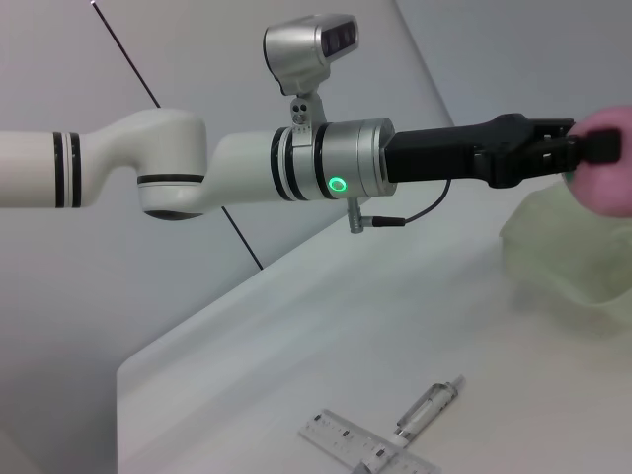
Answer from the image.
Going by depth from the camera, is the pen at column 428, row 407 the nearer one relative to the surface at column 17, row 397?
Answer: yep
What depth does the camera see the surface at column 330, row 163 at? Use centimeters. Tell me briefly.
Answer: Maybe 42.8 centimeters.
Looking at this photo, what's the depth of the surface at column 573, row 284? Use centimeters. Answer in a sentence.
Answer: It's roughly 44.4 centimeters from the lens.
